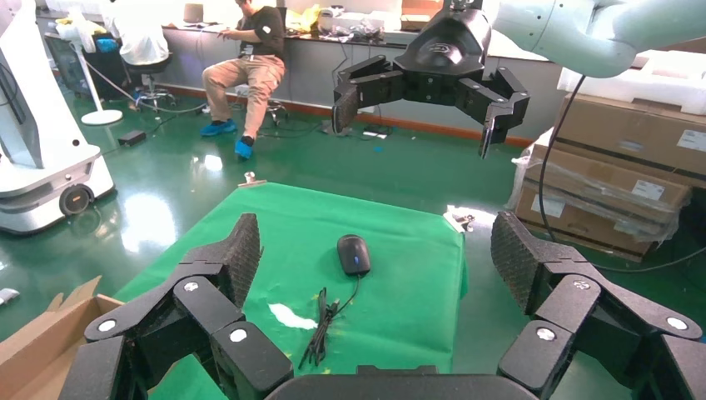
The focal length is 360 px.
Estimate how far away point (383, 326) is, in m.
0.601
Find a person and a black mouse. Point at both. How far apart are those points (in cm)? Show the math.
Person: at (249, 51), depth ≈ 282.9 cm
Black mouse: at (353, 253), depth ≈ 70.9 cm
Offset across the image ≈ 153.5 cm
Depth offset = 282.9 - 70.9 = 212.0 cm
Distance = √(offset across the image² + depth offset²) = √(153.5² + 212.0²) = 261.7 cm
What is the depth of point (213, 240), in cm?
76.1
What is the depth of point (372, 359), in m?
0.548
